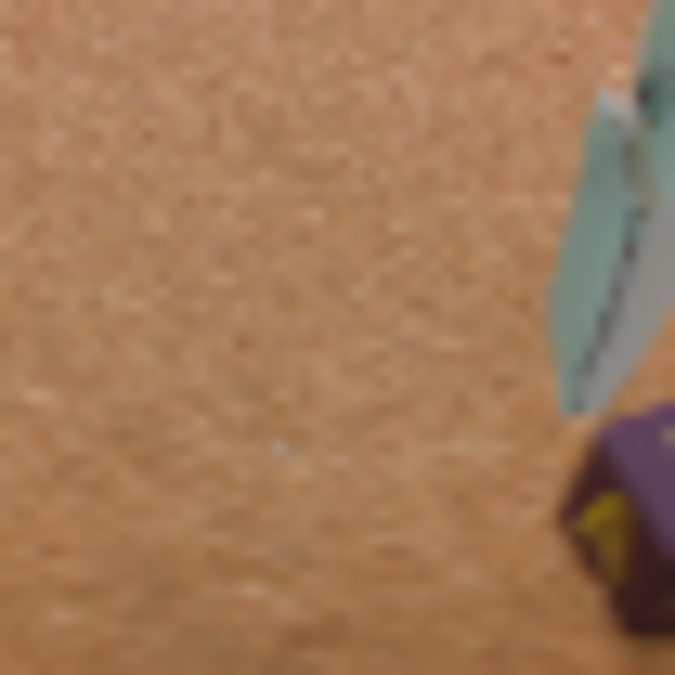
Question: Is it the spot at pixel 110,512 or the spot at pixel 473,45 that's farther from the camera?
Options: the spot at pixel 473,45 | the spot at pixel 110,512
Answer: the spot at pixel 473,45

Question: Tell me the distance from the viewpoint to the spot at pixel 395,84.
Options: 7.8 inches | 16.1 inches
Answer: 16.1 inches

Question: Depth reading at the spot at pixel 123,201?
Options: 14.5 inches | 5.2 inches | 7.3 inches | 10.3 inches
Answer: 14.5 inches

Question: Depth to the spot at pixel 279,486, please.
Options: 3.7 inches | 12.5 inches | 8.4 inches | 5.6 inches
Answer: 12.5 inches

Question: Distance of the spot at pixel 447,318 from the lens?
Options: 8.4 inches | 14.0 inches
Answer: 14.0 inches

